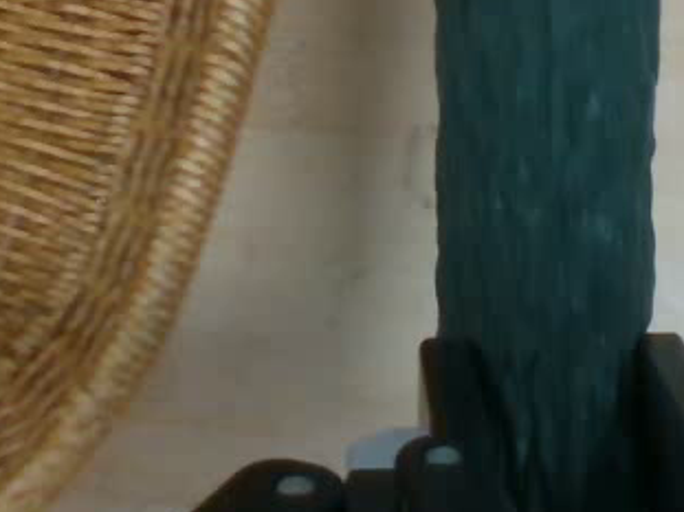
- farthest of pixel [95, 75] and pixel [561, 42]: pixel [95, 75]
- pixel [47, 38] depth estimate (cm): 34.5
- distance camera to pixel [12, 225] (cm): 33.7
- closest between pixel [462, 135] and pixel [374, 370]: pixel [462, 135]
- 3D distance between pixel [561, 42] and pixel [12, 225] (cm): 19.3
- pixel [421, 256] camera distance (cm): 32.6
